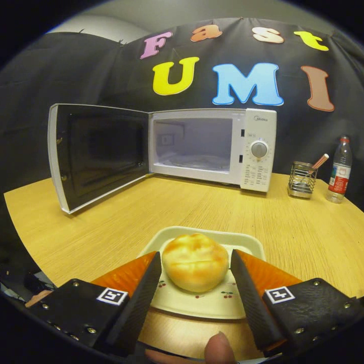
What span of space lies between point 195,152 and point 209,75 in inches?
19.65

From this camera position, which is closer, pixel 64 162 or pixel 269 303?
pixel 269 303

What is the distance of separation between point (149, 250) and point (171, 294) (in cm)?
8.0

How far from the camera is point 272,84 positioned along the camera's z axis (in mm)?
556

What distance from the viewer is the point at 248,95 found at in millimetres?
630

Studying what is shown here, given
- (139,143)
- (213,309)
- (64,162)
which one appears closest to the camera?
(213,309)

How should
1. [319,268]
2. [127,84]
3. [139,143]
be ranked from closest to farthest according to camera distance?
1. [319,268]
2. [139,143]
3. [127,84]

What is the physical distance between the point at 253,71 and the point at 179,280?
3.019 feet

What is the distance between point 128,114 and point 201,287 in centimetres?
48.6

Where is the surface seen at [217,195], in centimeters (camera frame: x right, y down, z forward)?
(9.4, 4.1, 43.0)

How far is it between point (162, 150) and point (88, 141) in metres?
0.32

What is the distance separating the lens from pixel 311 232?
0.23 meters

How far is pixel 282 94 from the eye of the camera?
21.76 inches

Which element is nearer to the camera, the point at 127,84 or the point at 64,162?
the point at 64,162

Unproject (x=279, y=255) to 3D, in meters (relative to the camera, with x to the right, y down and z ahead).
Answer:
(0.143, 0.127, 0.192)

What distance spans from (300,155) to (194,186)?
0.53 metres

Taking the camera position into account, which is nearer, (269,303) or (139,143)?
(269,303)

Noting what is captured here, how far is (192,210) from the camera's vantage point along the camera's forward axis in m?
0.35

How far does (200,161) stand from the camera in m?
0.67

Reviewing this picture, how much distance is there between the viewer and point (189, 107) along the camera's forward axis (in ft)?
2.59

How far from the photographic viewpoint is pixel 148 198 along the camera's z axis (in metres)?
0.43

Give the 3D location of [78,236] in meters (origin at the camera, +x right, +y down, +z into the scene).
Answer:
(-0.202, 0.115, 0.256)

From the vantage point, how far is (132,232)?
0.27 m
